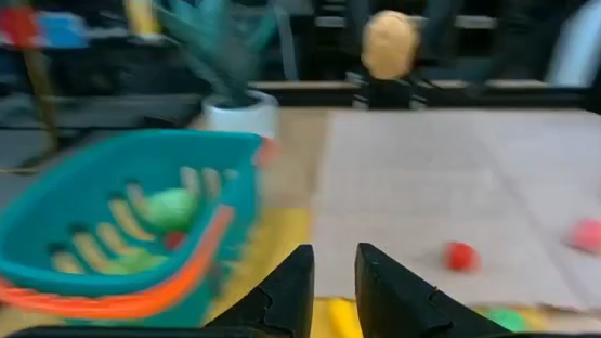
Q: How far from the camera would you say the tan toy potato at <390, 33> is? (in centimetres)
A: 29.1 centimetres.
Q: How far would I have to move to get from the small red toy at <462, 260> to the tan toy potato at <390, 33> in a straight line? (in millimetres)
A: 204 millimetres.
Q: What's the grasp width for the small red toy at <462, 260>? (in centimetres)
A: 2.8 centimetres.
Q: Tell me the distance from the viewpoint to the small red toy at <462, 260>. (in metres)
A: 0.305 metres.
